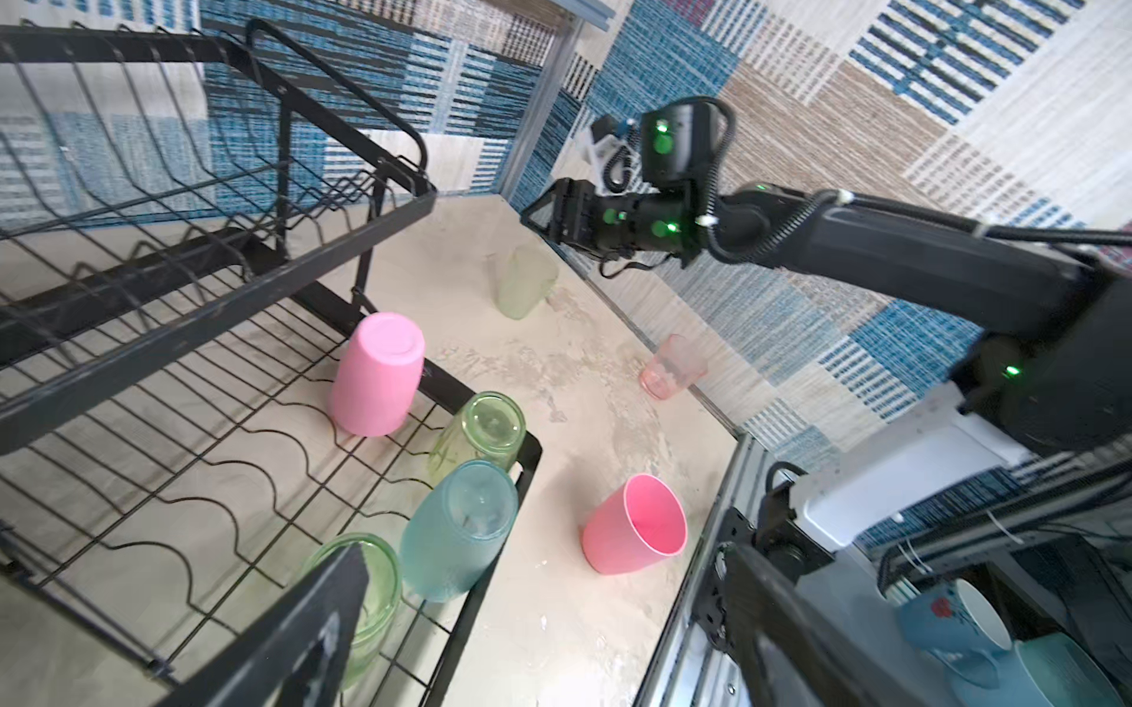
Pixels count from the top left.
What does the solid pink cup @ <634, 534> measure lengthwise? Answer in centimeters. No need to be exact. ~12 centimeters
